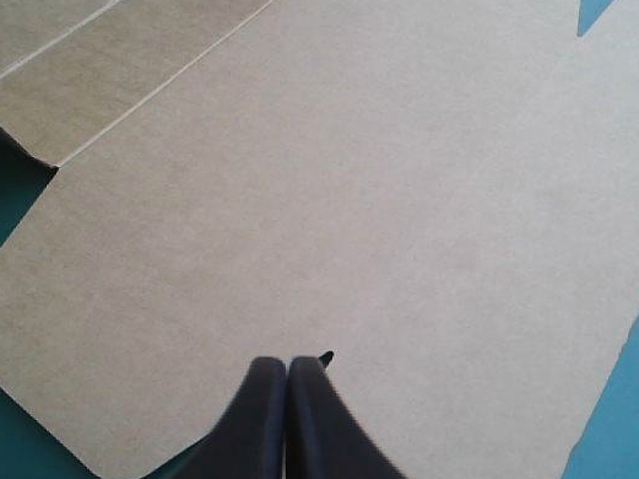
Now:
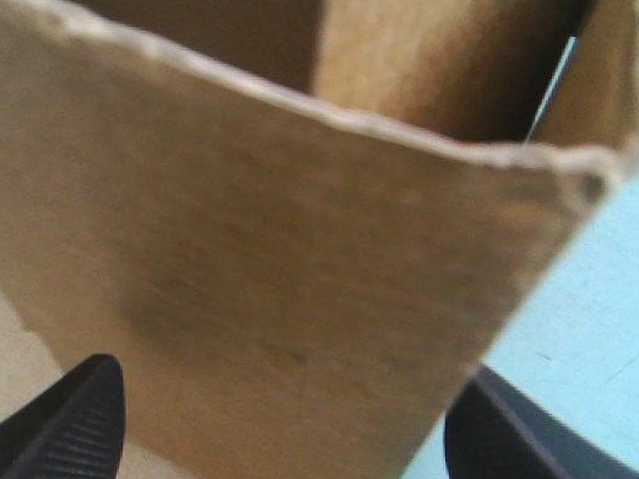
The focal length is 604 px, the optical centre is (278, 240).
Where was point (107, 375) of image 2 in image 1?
on the gripper
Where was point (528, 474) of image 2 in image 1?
on the gripper
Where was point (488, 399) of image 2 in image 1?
on the gripper
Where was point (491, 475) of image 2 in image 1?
on the gripper
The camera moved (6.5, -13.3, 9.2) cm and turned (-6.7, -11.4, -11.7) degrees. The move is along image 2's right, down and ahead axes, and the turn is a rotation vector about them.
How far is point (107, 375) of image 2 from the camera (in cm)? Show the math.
Match in image 1: it moves with the camera, so can't triangulate
Estimated depth ≈ 11.0 cm
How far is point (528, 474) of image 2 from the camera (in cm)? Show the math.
Match in image 1: it moves with the camera, so can't triangulate
Estimated depth ≈ 8.8 cm
